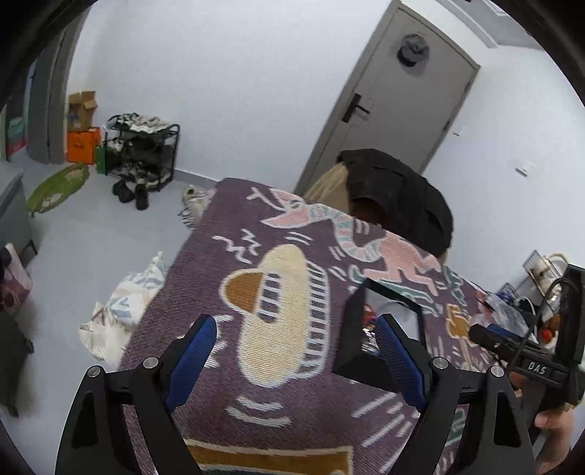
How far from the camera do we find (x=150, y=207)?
51.67 inches

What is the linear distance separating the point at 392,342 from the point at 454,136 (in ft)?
6.16

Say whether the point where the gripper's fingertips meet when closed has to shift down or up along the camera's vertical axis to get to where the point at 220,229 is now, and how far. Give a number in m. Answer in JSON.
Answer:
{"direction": "up", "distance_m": 0.072}

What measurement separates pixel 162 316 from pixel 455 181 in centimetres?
168.2

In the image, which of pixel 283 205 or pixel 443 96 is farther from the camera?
pixel 443 96

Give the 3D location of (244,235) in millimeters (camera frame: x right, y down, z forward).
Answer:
(-76, -29, 338)

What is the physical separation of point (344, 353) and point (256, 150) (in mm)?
1607

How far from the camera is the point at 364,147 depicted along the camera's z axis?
1.48m

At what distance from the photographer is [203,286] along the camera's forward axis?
0.24 meters

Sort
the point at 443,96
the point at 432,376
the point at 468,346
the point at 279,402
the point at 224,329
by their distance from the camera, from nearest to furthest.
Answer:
the point at 432,376 < the point at 279,402 < the point at 224,329 < the point at 468,346 < the point at 443,96

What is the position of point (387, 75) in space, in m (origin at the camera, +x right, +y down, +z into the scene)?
(0.643, -1.238, 1.085)

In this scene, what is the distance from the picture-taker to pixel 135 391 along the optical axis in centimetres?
5.2

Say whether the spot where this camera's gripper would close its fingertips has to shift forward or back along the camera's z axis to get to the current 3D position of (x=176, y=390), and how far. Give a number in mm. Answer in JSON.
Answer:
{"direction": "back", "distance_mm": 68}

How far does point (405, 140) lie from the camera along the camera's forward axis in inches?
55.60

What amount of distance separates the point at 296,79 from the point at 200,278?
1.52m

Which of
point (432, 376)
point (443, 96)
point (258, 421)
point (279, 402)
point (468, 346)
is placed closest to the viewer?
point (432, 376)

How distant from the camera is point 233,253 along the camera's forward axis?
0.990 ft

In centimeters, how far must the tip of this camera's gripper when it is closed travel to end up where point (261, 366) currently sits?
11.2

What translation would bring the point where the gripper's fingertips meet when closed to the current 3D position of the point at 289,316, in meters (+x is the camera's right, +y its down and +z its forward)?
(-0.006, 0.041, 0.133)

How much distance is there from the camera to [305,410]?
0.606 ft

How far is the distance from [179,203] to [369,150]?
1.35 meters

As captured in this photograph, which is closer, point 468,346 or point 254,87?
point 468,346

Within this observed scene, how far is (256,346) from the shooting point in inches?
8.66

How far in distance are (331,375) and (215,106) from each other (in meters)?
1.70

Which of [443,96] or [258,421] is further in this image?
[443,96]

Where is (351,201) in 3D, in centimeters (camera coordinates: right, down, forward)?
(16.5, -15.2, 62.3)

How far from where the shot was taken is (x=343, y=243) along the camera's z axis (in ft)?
1.43
